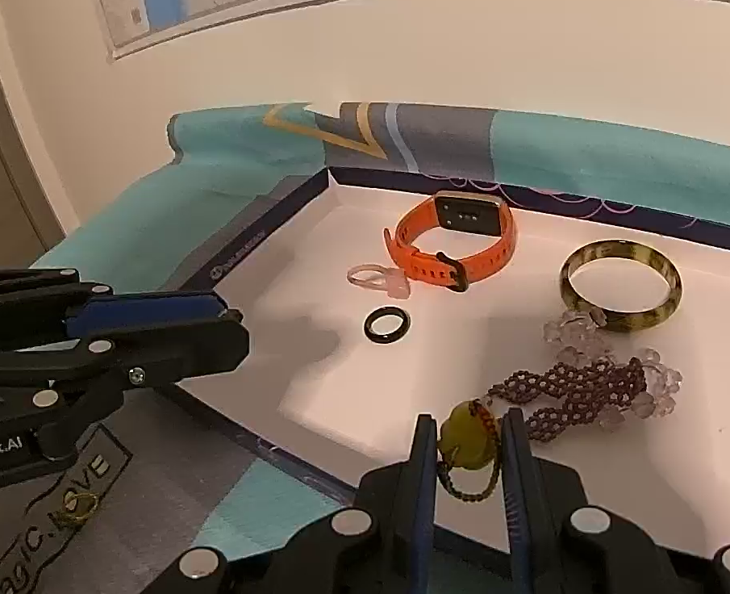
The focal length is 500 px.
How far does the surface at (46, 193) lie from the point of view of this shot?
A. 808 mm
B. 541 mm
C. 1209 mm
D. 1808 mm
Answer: C
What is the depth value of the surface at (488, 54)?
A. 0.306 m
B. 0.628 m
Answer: A
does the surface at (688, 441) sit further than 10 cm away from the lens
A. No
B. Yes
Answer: B
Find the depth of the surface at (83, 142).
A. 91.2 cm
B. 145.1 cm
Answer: A
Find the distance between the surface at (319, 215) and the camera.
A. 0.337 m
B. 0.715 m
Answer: A
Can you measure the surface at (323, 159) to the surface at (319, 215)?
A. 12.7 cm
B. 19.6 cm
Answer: A
